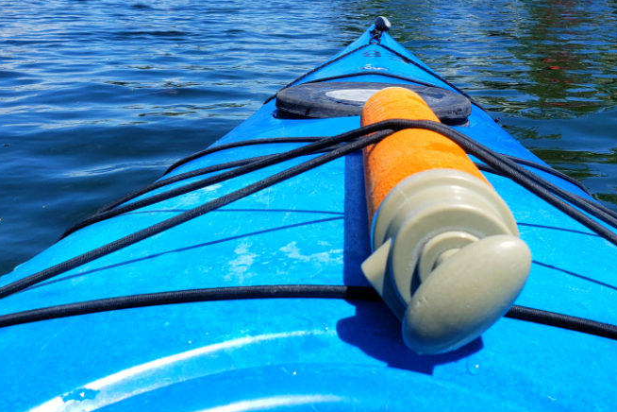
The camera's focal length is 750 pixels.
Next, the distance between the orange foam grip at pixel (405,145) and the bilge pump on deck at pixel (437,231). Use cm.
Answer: Straight line: 9.1 cm.
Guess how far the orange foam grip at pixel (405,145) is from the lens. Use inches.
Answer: It's roughly 28.2 in from the lens.
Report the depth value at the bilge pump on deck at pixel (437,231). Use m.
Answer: The depth is 0.669 m.
